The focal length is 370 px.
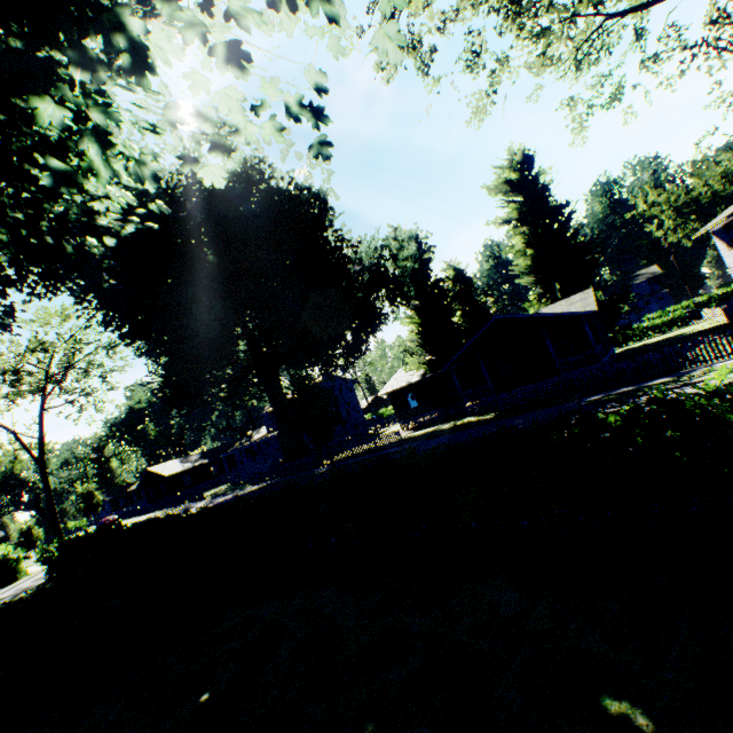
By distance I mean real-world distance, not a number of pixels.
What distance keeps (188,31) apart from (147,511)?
6376 cm

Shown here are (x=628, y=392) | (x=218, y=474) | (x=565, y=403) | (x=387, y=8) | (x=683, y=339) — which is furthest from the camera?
(x=218, y=474)

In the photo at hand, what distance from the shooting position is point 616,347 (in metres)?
45.3

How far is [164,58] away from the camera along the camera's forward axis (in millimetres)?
4637

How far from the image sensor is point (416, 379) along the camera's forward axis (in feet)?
120

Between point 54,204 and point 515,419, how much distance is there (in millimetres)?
20817

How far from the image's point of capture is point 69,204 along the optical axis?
7.62 metres

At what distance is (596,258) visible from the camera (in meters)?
37.9

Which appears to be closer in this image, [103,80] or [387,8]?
[103,80]

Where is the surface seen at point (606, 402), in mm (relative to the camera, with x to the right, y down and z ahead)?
(10833, 1629, 16547)

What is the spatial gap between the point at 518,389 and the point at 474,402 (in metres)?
3.50

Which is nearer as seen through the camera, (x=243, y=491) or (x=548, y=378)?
(x=548, y=378)

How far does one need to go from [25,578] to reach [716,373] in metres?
44.5

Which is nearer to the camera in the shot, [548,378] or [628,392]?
[628,392]

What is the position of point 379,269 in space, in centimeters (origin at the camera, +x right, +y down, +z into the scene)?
(121, -885, 3353)

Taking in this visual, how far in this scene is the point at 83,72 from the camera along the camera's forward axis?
4.37 meters

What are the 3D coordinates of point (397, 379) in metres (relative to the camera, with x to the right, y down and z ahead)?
(3.48, 1.46, 40.50)

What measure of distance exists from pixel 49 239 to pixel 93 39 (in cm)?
396

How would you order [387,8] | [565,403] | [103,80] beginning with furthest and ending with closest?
[565,403], [387,8], [103,80]

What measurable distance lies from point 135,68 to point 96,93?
3.77 m

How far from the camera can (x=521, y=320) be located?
26.5 meters

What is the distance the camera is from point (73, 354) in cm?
3406

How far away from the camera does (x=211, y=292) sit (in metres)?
29.9
